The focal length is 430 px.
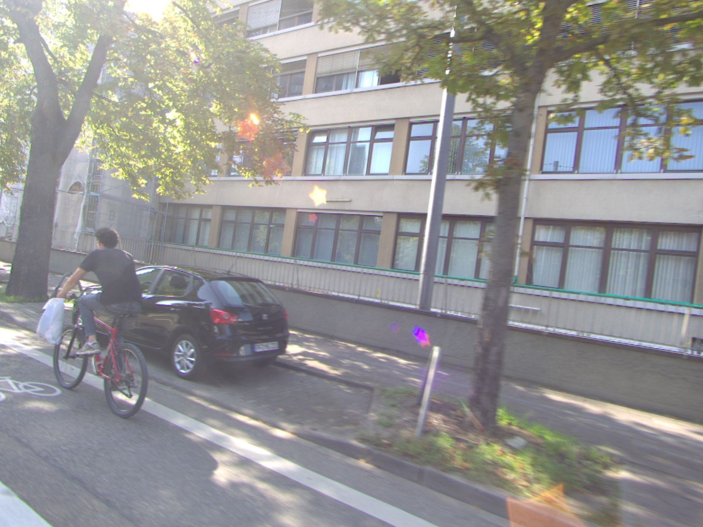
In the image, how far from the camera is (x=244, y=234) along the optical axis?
83.3 feet

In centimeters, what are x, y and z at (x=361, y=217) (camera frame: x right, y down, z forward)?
(48, -212, 2089)

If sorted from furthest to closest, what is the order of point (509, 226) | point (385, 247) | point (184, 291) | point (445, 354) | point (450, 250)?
point (385, 247), point (450, 250), point (445, 354), point (184, 291), point (509, 226)

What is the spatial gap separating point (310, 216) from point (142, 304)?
62.3 feet

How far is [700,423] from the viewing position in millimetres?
6445

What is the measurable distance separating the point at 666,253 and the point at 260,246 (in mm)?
18690

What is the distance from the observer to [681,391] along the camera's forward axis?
263 inches

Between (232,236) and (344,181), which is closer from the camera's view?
(344,181)

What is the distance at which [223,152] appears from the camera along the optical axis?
31.5 ft

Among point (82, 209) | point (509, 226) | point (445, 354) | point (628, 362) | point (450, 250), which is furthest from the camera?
point (82, 209)

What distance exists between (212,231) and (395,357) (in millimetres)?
20021

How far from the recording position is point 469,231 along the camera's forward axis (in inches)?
725

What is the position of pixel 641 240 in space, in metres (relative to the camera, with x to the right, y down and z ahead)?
(10.08, -0.78, 15.14)

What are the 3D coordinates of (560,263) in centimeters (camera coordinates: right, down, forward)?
(791, 2, 1647)

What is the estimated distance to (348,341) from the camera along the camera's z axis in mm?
9838

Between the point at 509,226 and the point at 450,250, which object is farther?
the point at 450,250

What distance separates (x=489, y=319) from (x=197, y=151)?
11170 mm

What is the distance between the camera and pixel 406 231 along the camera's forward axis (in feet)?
65.4

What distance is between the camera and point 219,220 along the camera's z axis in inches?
1024

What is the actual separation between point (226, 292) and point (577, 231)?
1459 cm

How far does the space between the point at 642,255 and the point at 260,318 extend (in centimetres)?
1461

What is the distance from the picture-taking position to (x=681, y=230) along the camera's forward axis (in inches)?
566

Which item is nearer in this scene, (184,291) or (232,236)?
(184,291)
